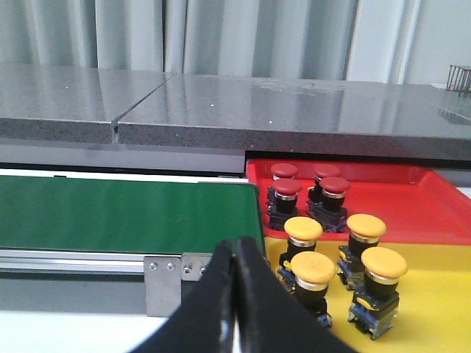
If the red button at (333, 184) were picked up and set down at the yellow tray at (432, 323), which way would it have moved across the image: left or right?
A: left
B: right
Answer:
B
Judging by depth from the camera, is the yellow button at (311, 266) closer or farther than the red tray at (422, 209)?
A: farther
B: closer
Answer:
B
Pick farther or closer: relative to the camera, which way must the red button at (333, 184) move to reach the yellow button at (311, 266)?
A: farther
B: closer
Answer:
B
